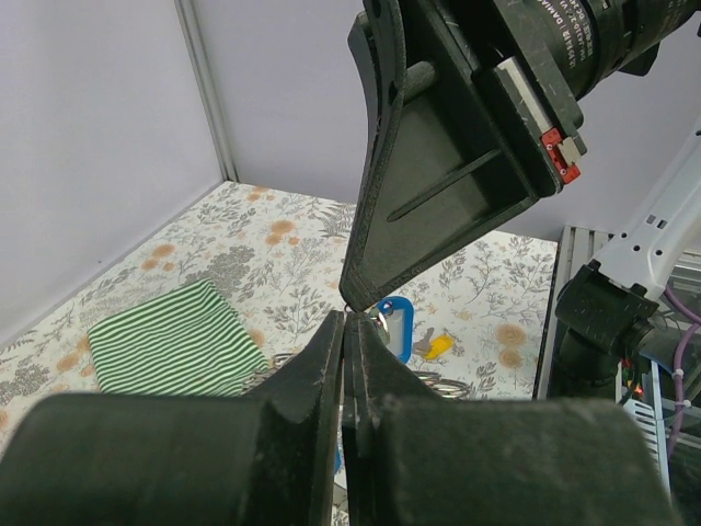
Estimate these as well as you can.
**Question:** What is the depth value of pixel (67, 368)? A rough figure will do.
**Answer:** 0.58 metres.

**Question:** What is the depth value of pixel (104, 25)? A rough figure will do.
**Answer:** 0.67 metres.

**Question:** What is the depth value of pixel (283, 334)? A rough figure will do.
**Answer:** 0.60 metres.

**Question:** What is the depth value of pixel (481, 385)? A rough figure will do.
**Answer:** 0.52 metres.

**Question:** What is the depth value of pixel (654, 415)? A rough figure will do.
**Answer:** 0.47 metres.

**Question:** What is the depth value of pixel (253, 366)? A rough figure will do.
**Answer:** 0.54 metres.

